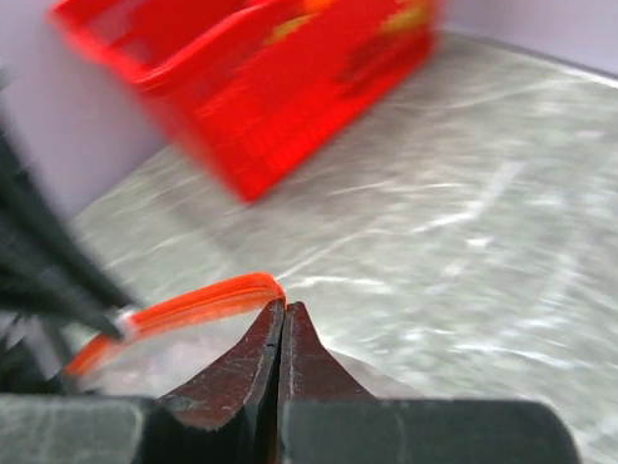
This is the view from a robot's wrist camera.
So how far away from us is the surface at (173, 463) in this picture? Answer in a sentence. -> The picture puts the surface at (173, 463) at a depth of 4 centimeters.
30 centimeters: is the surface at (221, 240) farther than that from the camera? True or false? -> true
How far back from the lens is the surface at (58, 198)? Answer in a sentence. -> The camera sees the surface at (58, 198) at a depth of 76 centimeters.
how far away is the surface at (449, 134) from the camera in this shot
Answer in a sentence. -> The camera is separated from the surface at (449, 134) by 64 centimeters.
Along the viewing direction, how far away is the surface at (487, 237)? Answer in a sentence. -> The range from the camera to the surface at (487, 237) is 53 centimeters.
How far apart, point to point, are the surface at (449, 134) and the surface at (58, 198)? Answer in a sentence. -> The real-world distance between the surface at (449, 134) and the surface at (58, 198) is approximately 59 centimeters.
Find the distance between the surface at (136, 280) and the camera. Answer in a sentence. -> The camera is separated from the surface at (136, 280) by 64 centimeters.
